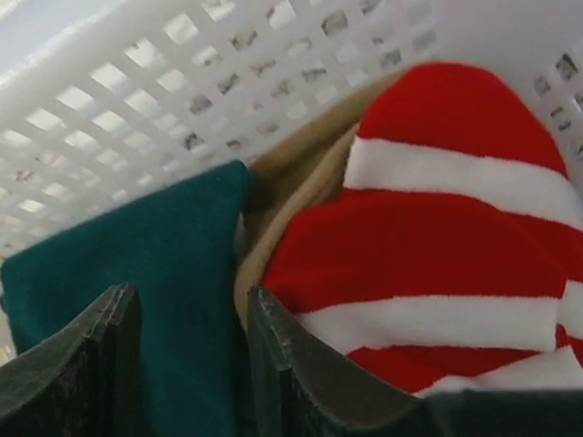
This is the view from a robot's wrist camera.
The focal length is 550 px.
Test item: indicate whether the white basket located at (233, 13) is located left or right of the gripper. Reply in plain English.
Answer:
That's right.
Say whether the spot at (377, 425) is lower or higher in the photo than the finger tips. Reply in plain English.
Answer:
In the photo, the spot at (377, 425) appears lower than the finger tips.
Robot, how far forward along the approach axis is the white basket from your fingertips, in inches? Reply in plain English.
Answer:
1.6 inches along the approach axis.
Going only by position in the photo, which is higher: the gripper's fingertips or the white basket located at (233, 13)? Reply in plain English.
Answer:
In the photo, the white basket located at (233, 13) appears higher than the gripper's fingertips.
